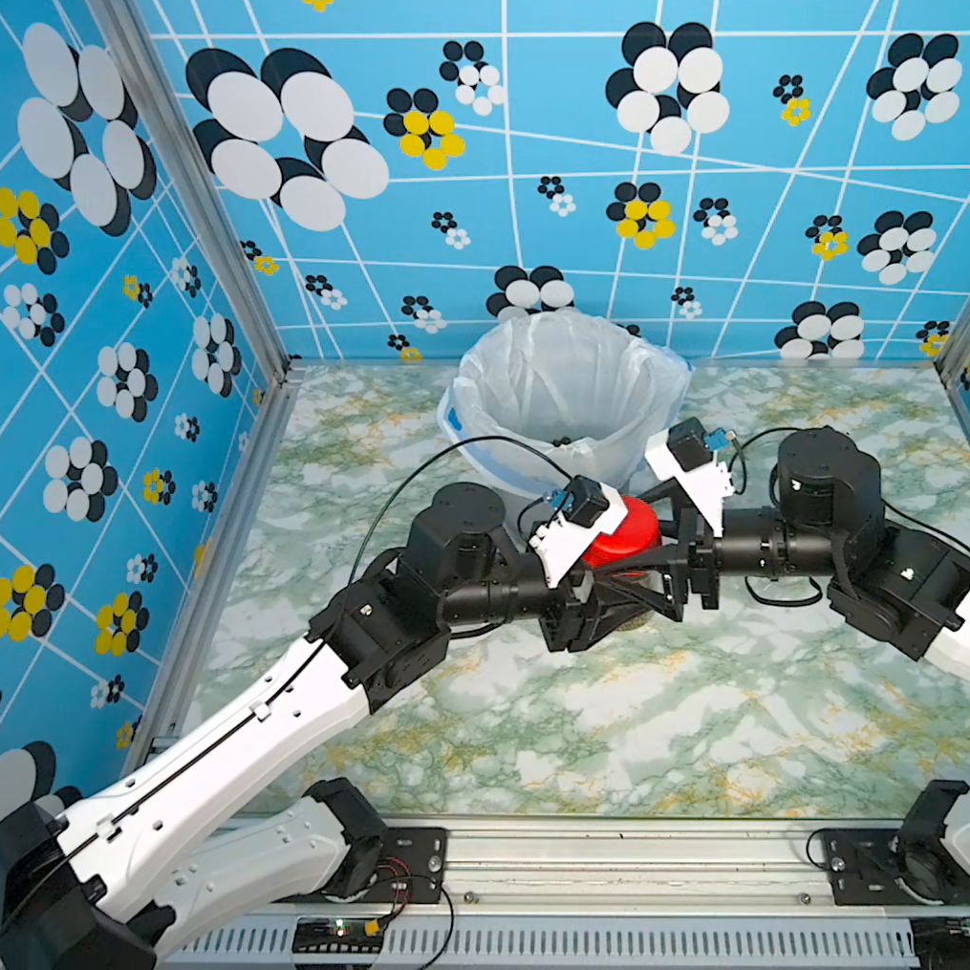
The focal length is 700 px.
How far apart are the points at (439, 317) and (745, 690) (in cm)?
75.1
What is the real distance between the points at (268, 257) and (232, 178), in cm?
13.0
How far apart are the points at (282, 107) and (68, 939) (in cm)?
88.9
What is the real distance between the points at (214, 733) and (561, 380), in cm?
62.4
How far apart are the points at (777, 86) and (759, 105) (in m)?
0.03
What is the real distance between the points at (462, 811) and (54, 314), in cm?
69.8
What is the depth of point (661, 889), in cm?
73.8
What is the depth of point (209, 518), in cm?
106.5
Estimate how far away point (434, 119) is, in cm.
93.5
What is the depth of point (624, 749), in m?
0.83
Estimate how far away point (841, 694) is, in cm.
87.9
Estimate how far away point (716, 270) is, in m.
1.11
